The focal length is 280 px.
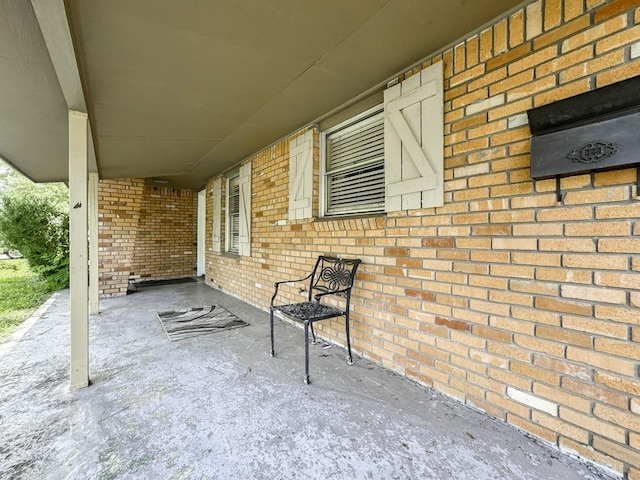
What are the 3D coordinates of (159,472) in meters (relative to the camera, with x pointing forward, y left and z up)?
(1.37, 0.78, -1.13)

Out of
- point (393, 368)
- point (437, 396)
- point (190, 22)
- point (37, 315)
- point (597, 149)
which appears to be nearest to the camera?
point (597, 149)

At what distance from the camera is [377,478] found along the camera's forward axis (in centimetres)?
134

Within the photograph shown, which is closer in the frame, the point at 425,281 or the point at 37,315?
the point at 425,281

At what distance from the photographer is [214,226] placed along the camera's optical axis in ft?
20.6

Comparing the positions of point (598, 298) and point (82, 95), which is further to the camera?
point (82, 95)

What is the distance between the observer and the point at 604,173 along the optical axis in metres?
1.36

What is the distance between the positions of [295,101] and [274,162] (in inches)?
57.5

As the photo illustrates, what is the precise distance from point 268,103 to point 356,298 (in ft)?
6.86

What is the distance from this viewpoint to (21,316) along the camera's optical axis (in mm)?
4000

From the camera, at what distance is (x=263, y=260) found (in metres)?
4.41

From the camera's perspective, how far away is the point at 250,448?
1.53 metres

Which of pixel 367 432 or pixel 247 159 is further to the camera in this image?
pixel 247 159

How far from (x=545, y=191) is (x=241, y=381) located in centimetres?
244

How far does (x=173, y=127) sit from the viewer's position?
10.2 feet

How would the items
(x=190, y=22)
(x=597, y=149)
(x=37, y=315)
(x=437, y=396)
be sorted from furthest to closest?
(x=37, y=315), (x=437, y=396), (x=190, y=22), (x=597, y=149)

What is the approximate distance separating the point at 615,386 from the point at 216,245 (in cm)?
618

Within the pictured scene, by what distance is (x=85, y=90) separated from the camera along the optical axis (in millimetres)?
2135

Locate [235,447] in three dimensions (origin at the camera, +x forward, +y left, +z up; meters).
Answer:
(1.54, 0.46, -1.13)

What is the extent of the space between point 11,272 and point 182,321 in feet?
27.9

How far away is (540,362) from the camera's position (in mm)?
1573

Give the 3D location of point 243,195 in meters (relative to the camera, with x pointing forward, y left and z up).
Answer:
(4.96, 1.35, 0.78)

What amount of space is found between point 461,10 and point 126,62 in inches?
84.6
